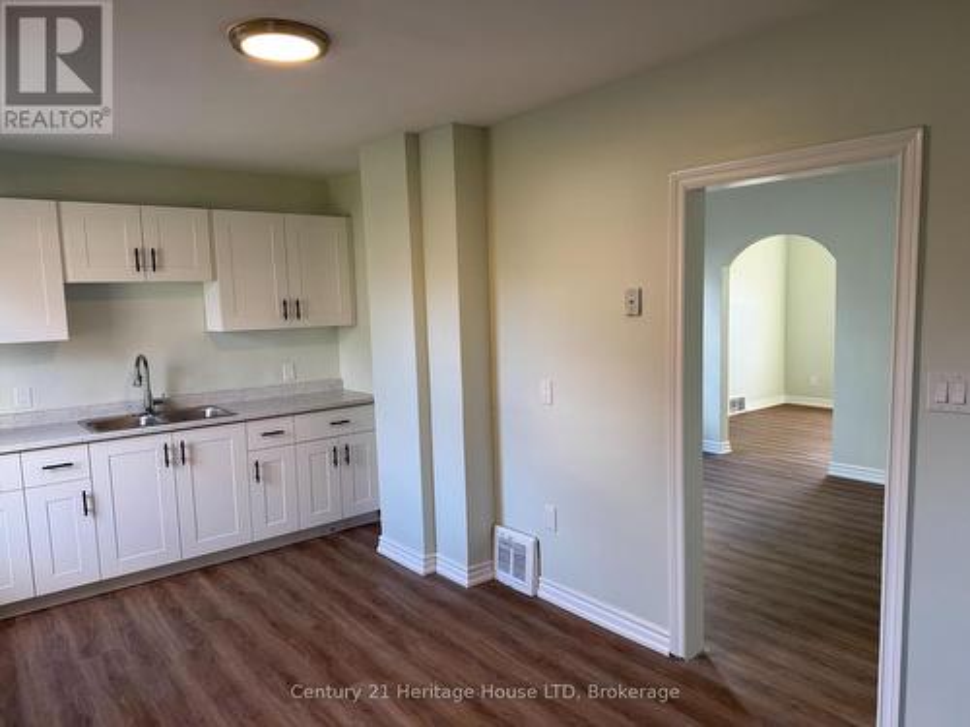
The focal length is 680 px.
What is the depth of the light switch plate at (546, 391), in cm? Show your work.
Edge pixels: (546, 378), (548, 406)
Actual span ~ 14.2 cm
Span in the image = sqrt((548 - 546)**2 + (406 - 378)**2) = 28 px
Distance = focal length * actual span / span in the image = 680 * 14.2 / 28 = 344.9 cm
